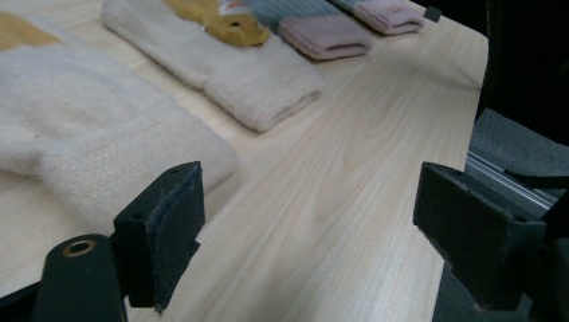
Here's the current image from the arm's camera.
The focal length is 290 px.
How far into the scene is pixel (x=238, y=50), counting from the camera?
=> 21.3cm.
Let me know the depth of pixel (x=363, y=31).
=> 27.0cm.
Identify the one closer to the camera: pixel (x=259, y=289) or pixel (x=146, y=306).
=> Pixel (x=146, y=306).
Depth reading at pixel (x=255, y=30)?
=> 21.9cm.
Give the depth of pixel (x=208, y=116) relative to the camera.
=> 18.4cm.
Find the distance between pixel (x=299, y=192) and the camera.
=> 16.2cm.
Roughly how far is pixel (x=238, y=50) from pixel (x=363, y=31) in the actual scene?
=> 12.8cm.
